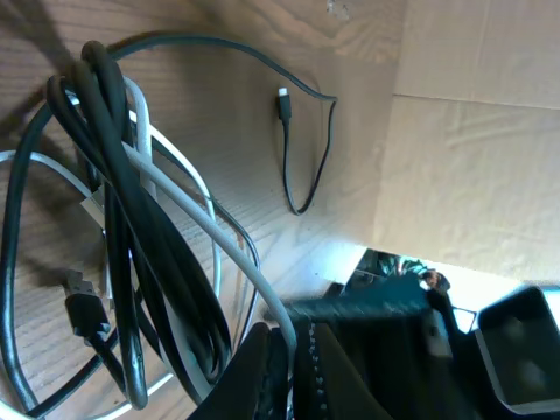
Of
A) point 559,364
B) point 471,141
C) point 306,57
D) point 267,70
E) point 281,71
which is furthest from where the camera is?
point 471,141

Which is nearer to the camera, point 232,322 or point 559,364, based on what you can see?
point 559,364

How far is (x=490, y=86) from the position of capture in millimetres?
808

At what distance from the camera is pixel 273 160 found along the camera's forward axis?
0.351 meters

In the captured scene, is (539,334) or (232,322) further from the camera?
(232,322)

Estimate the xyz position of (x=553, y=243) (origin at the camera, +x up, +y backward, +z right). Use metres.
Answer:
(-0.075, -0.828, 0.617)

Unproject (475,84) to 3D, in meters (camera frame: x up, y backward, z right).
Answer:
(0.278, -0.822, 0.433)

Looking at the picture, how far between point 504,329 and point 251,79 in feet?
0.750

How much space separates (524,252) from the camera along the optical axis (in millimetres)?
863

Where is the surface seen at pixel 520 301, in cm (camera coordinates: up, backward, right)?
(-3.6, -14.4, 9.4)

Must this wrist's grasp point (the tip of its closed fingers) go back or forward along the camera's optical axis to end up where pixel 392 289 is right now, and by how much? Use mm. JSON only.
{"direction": "forward", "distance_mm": 90}

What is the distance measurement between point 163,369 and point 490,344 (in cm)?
19.9

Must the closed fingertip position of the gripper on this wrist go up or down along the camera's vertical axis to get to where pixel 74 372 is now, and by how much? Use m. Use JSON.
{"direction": "down", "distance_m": 0.046}

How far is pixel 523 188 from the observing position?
2.712 feet

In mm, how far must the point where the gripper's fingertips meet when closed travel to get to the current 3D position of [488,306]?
110

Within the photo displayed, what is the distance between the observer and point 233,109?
27.2 cm

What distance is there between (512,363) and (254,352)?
4.90 inches

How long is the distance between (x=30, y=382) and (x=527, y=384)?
0.669 feet

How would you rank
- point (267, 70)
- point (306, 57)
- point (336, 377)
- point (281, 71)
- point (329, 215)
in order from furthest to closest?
point (329, 215), point (306, 57), point (281, 71), point (267, 70), point (336, 377)

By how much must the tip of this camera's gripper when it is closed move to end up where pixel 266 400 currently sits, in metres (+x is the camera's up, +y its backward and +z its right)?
(0.000, 0.029, -0.004)

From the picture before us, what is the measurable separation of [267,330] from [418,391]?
11.8 cm

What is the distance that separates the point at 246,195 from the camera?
1.036ft

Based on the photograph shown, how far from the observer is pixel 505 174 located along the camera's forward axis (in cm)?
83.6

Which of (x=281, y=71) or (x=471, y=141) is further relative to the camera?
(x=471, y=141)

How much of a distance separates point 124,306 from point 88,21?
12.2cm

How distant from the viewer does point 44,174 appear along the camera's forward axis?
6.04 inches

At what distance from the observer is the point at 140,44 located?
0.183m
